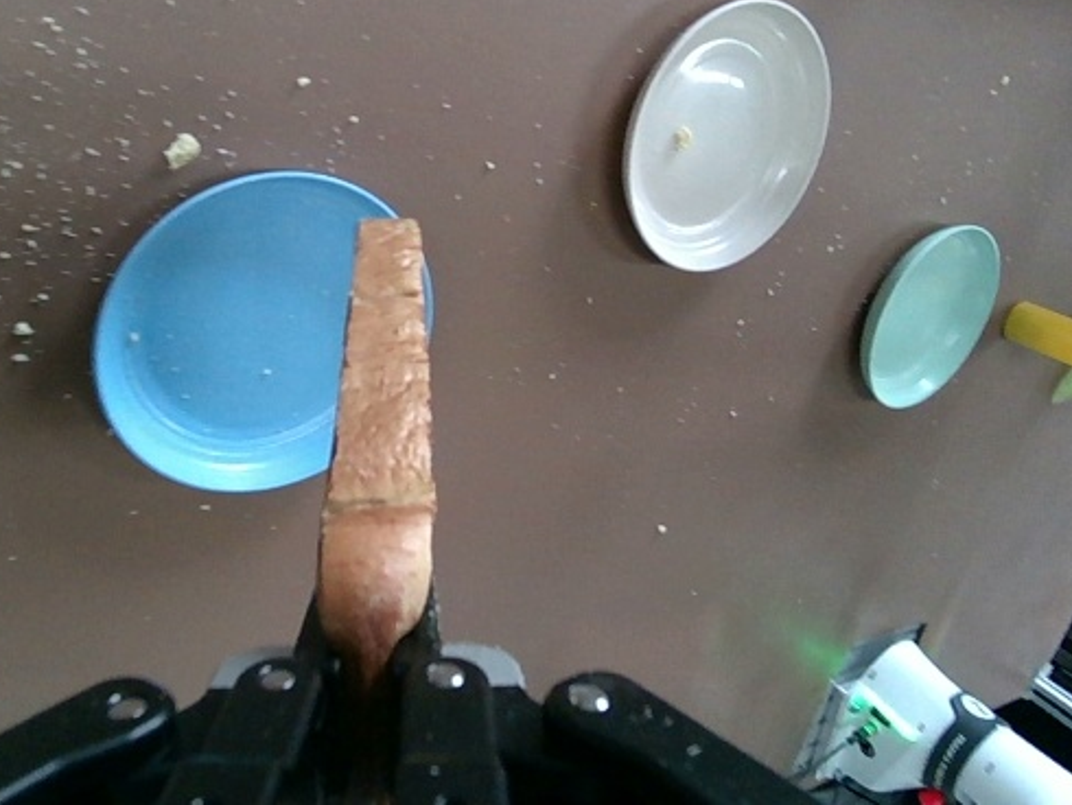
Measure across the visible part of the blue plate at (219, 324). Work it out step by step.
Real size ≈ 18.6 cm
Edge pixels: (188, 484), (271, 174)
Size in pixels = √((271 − 188)² + (484 − 174)²) = 321 px
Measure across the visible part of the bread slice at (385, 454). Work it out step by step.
Real size ≈ 1.6 cm
Edge pixels: (336, 452), (430, 457)
Size in pixels = √((430 − 336)² + (457 − 452)²) = 94 px
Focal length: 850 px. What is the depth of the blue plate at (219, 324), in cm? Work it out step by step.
Depth = focal length × real size ÷ size in pixels = 850 × 18.6 ÷ 321 = 49.3 cm
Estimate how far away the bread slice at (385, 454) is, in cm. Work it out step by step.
Depth = focal length × real size ÷ size in pixels = 850 × 1.6 ÷ 94 = 14.5 cm
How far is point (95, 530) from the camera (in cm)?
49.6
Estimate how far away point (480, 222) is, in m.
0.55
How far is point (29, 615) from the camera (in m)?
0.50
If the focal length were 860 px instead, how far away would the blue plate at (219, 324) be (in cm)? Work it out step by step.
Depth = focal length × real size ÷ size in pixels = 860 × 18.6 ÷ 321 = 49.8 cm
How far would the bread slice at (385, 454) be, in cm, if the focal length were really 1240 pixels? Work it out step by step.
Depth = focal length × real size ÷ size in pixels = 1240 × 1.6 ÷ 94 = 21.1 cm
